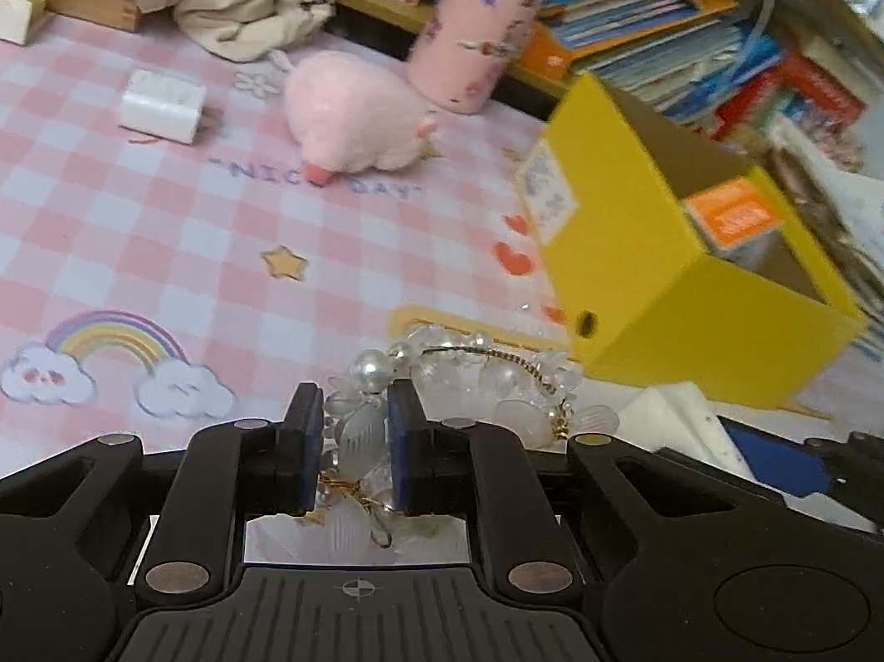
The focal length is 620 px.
Would you say the pink plush pig located at (352, 123) is wider than 5 cm? Write 1 for yes and 0 for no. 1
Give me the direct distance from the yellow box located at (651, 255) to the white charger plug located at (161, 106). In centimetres, please. Leave out the unit. 31
The white charger plug located at (161, 106) or the pink cylindrical tin located at (481, 23): which one is farther away from the camera? pink cylindrical tin
